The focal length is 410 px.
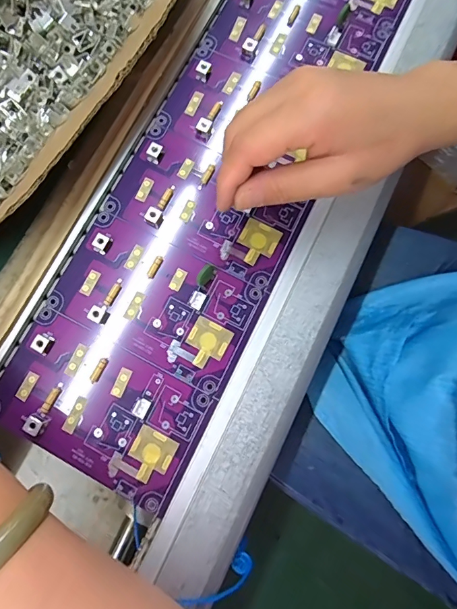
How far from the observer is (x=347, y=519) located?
1.504 ft

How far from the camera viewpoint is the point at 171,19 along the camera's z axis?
1.032 feet

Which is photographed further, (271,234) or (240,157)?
(271,234)

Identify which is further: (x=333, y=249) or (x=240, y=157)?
(x=333, y=249)

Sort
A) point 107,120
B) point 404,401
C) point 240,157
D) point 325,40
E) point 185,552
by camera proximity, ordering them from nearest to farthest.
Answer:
point 240,157 < point 185,552 < point 107,120 < point 325,40 < point 404,401

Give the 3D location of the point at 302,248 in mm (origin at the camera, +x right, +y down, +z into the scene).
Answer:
(54, -43, 309)

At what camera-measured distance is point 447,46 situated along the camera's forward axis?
330 millimetres

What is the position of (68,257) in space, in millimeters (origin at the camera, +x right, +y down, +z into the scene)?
(-123, -37, 305)

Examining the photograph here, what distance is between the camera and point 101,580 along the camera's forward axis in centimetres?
21.2

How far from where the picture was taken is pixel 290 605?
4.067ft

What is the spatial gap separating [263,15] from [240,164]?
0.216m

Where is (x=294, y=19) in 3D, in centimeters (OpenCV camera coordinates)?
(5.8, -25.0, 34.1)

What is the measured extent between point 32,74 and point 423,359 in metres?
0.404

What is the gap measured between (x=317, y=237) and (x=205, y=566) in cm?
22.5

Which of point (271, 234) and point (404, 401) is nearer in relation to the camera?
point (271, 234)

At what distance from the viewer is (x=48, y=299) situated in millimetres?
299

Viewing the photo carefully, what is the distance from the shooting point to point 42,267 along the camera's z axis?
290mm

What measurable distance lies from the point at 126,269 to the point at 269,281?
4.22 inches

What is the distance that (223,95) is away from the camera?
12.95 inches

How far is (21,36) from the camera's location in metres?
0.268

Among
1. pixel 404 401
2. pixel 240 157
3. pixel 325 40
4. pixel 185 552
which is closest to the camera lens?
pixel 240 157

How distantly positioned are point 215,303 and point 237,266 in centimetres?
3.3

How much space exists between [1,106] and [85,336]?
17.7cm
